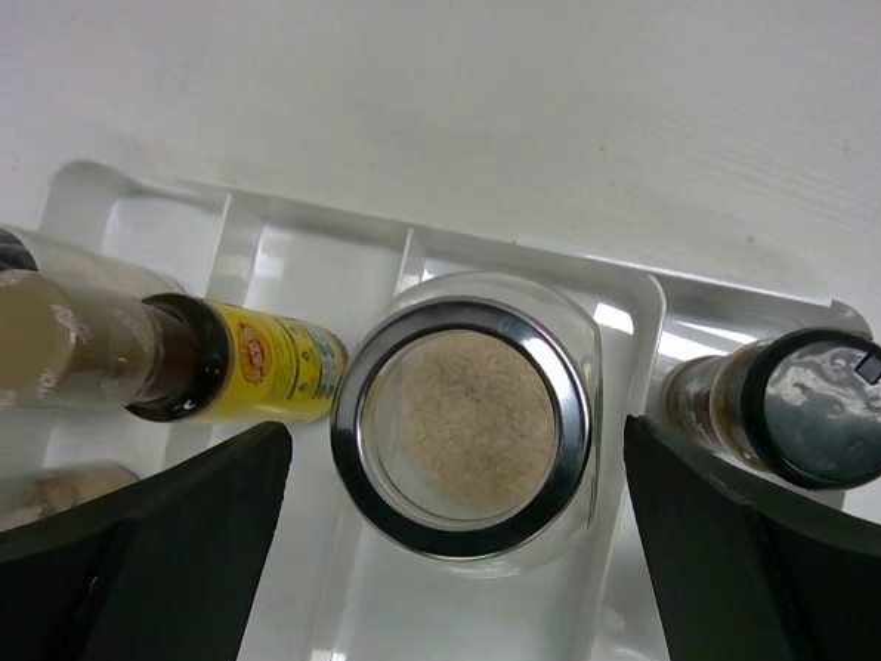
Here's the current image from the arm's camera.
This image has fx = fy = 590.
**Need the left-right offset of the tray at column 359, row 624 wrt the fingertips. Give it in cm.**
Looks like 5 centimeters to the left.

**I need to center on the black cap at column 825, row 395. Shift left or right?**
Confirmed: right.

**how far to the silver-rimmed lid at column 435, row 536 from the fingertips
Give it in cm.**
Around 3 centimeters to the silver-rimmed lid at column 435, row 536.

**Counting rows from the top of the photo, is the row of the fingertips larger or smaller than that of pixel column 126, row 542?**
The row number is smaller for the fingertips.

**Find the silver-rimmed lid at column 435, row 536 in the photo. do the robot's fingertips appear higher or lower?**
The robot's fingertips are higher in the photo.

